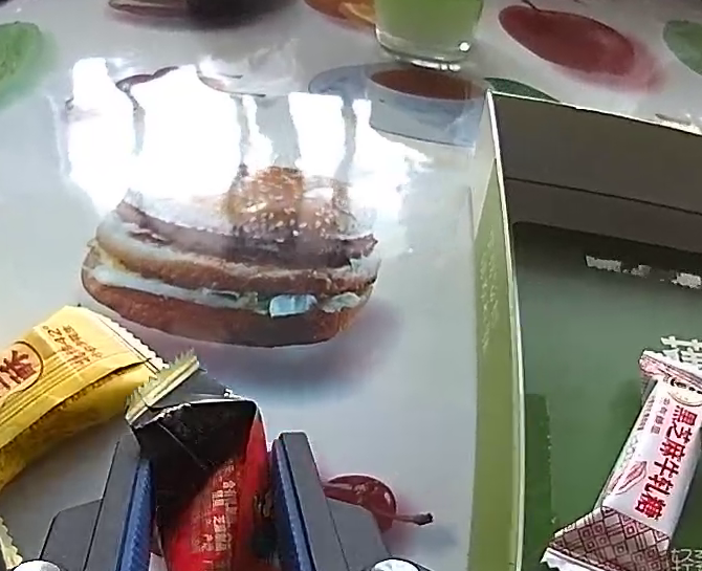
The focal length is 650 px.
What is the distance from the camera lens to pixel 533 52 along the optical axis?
1.049ft

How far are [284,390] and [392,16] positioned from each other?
20.1 centimetres

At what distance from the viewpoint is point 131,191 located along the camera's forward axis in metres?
0.22

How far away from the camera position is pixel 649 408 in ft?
0.51

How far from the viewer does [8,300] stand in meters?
0.18

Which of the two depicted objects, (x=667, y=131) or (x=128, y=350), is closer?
(x=128, y=350)

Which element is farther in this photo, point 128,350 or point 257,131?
point 257,131

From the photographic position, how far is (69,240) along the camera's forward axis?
0.20 metres

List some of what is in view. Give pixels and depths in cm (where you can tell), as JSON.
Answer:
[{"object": "green box", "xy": [494, 308]}, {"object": "white candy bar", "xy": [644, 479], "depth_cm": 13.9}]

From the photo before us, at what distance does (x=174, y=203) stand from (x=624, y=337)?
157 mm

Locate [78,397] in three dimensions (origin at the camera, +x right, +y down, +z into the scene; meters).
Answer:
(-0.065, 0.028, 0.144)

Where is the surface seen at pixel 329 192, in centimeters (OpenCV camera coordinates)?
(-0.7, -3.3, 22.8)

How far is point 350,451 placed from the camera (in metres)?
0.16

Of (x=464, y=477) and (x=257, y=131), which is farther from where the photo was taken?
(x=257, y=131)

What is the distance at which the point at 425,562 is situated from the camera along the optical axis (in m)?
0.14

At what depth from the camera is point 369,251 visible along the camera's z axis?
209 mm

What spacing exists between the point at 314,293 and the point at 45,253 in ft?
0.30

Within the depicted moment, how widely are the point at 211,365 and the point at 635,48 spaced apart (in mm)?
314
